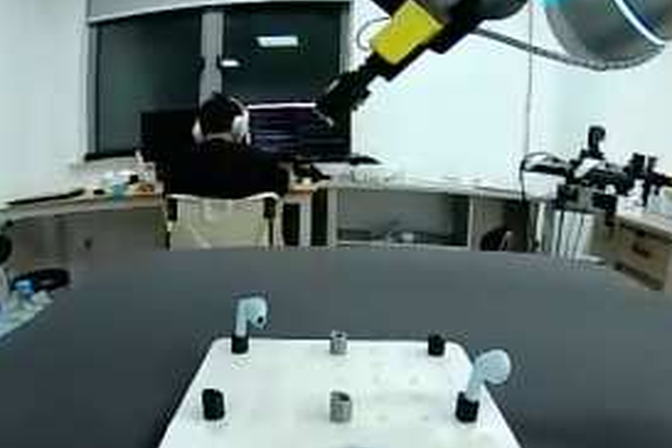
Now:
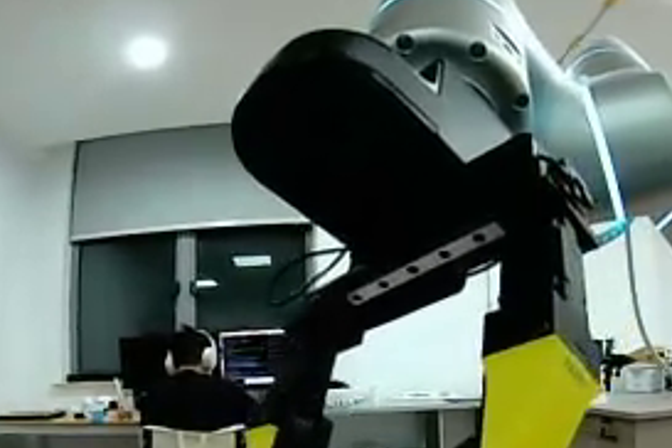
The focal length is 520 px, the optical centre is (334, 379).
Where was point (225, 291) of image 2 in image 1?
[250, 69]
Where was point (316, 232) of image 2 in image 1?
[353, 10]
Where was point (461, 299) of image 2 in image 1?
[499, 89]
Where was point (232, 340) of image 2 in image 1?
[260, 113]
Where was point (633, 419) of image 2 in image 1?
[668, 239]
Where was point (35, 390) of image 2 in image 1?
[52, 170]
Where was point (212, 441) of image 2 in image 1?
[240, 209]
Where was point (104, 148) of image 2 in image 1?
out of view
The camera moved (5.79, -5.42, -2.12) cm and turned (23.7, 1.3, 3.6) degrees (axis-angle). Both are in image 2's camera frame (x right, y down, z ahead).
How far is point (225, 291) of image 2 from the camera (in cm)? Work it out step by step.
In image 1: (250, 69)
Lens distortion: too large to triangulate
Estimated depth ~ 305.0 cm
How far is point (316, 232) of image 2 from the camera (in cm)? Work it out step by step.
In image 1: (353, 10)
Lens distortion: too large to triangulate
Estimated depth ~ 305.5 cm
